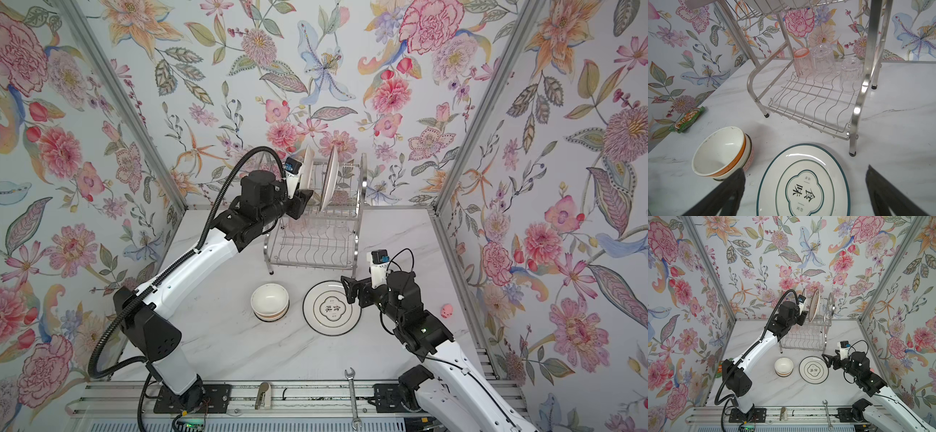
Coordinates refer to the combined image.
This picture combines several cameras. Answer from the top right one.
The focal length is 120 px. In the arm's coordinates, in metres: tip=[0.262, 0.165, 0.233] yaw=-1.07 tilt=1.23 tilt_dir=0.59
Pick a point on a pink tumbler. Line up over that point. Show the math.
Pink tumbler: pixel (803, 61)
Where the gripper would land: (829, 207)
Gap right in the image ≈ -0.024 m
Gap up in the image ≈ 0.360 m
Image right, in the arm's axes = (cos(yaw), sin(yaw)) = (cos(-1.07), sin(-1.07)) = (0.480, -0.877)
Image up, in the arm's axes = (-sin(yaw), cos(yaw)) = (0.877, 0.480)
Move = gap right × image right + gap up × image up = -0.024 × (0.480, -0.877) + 0.360 × (0.877, 0.480) = (0.304, 0.194) m
Target = tip + move = (0.262, 0.165) + (0.304, 0.194) = (0.566, 0.359) m
Distance to move = √(0.304² + 0.194²) = 0.361 m
Lined up before moving (within 0.02 m)? 0.361 ≥ 0.02, so no
